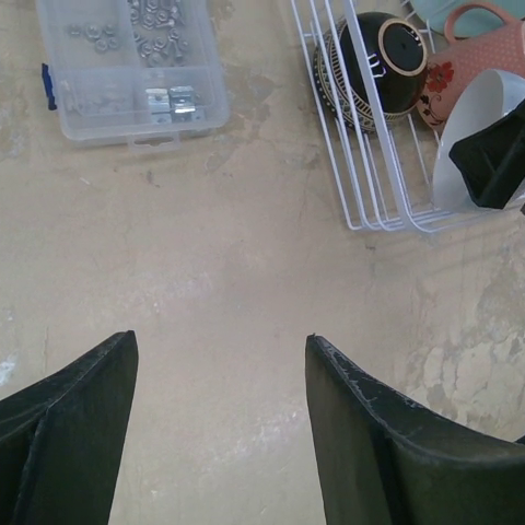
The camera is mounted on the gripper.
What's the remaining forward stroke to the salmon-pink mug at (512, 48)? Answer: Something like 13.0 inches.
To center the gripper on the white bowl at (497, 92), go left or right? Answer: Easy: right.
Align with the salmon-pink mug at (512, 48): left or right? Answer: Hmm, right.
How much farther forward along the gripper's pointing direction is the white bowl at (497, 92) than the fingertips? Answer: Looks like 10.1 inches.
